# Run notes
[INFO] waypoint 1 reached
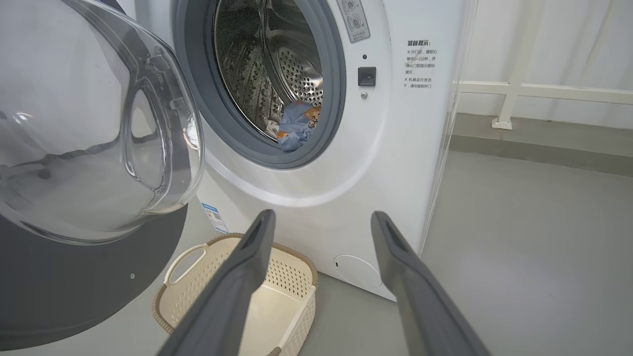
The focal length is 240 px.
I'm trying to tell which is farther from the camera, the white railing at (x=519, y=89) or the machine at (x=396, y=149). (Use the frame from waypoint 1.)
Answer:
white railing
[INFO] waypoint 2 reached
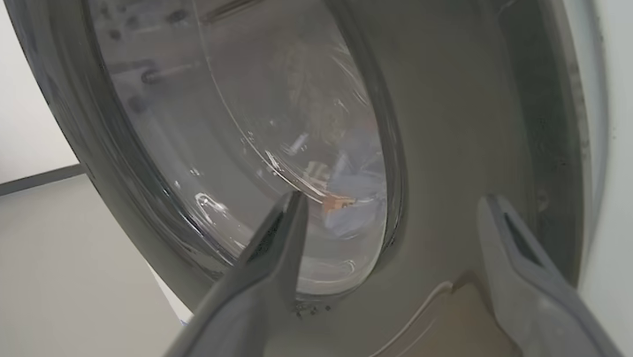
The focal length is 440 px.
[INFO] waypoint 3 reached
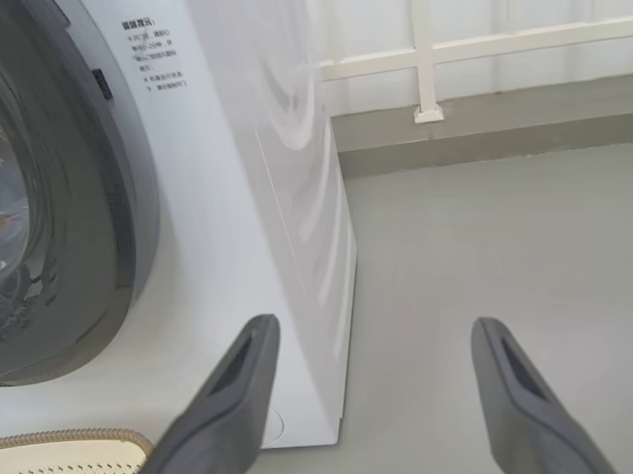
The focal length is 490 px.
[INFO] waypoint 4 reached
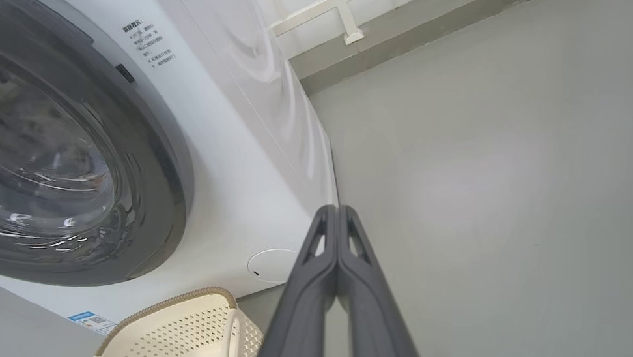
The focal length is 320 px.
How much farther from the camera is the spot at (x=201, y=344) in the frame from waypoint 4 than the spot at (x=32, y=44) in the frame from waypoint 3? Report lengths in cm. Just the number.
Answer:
29.1
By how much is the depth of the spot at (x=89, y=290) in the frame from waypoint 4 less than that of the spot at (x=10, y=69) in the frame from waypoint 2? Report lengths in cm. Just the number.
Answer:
85.6
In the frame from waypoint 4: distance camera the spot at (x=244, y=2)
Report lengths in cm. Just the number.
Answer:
53.4
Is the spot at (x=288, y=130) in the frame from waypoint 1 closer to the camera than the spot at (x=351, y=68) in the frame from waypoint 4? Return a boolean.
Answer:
True
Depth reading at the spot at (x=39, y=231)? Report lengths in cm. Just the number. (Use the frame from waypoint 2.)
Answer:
131.1
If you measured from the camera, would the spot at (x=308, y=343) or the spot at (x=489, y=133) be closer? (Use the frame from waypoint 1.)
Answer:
spot at (x=308, y=343)
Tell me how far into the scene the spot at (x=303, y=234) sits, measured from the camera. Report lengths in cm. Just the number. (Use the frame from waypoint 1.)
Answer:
49.4
